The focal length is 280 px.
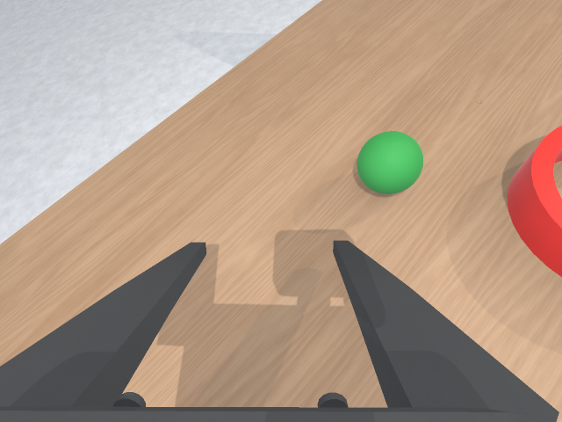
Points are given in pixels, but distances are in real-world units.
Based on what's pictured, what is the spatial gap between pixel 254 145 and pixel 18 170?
169.4cm

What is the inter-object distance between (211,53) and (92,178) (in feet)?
5.183

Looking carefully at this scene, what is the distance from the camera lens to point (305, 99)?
0.746ft

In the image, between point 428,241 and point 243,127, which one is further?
point 243,127

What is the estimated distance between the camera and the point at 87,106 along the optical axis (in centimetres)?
152.5

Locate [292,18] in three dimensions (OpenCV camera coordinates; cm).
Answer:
(6.5, -105.7, 156.5)

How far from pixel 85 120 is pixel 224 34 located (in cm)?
88.7

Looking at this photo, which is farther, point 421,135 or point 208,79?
point 208,79

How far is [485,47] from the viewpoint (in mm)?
218

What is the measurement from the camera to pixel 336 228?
166 mm

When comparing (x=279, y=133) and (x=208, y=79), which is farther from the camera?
(x=208, y=79)

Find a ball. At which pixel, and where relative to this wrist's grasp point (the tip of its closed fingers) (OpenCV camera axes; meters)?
(390, 163), offset (0.062, -0.043, -0.005)

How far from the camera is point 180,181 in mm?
209

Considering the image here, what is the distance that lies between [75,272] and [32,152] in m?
1.677

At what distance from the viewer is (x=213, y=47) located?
5.180 feet

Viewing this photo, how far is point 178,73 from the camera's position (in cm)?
151.4

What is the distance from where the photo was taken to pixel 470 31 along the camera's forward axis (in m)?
0.230

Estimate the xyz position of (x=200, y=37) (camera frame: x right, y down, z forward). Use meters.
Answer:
(-0.470, -1.015, 1.663)
